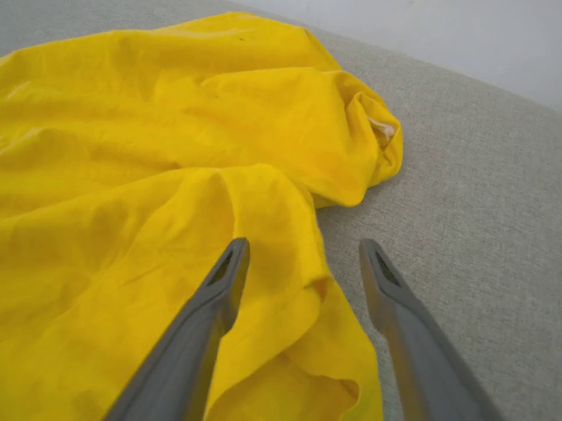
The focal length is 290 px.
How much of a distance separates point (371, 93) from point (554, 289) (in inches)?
6.09

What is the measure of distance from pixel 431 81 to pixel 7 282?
0.322 m

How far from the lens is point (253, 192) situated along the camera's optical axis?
4.62 inches

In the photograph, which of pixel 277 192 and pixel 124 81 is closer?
pixel 277 192

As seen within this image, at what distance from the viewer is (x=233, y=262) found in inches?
3.71

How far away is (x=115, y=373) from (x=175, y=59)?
0.610 feet

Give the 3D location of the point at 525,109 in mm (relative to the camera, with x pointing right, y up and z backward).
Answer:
(218, 91, -237)

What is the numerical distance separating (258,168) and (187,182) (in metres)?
0.032

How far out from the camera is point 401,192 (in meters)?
0.174

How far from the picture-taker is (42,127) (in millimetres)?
170

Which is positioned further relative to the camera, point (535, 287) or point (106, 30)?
point (106, 30)

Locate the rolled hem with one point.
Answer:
(318, 292)

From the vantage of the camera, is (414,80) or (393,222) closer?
(393,222)

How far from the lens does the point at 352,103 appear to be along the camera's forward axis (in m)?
0.174

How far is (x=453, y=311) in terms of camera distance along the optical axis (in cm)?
13.9

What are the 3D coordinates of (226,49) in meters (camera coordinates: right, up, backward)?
(-0.038, 0.112, -0.202)

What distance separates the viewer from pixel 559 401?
0.390 ft

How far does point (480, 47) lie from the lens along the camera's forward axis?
33.0 cm
